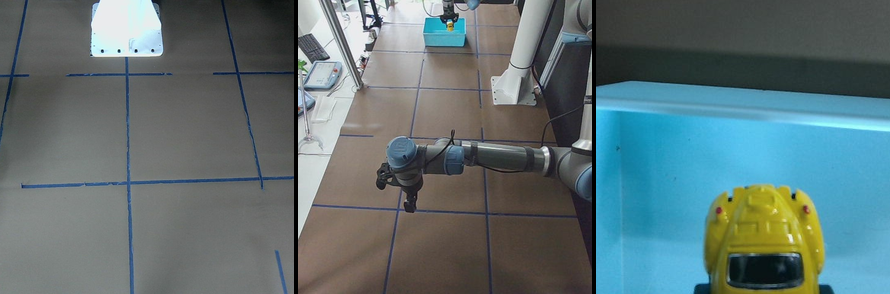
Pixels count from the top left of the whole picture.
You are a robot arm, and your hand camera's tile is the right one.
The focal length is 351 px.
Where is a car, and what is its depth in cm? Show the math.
Location: (763, 239)
Opposite edges: (704, 240), (823, 240)
Apparent span = 823 - 704 = 119 px
Physical span ≈ 4.6 cm
Distance from the camera = focal length * physical span / apparent span = 351 * 4.6 / 119 = 13.6 cm
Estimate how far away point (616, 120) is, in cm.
25.7
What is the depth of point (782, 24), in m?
0.240
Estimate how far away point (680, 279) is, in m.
0.287
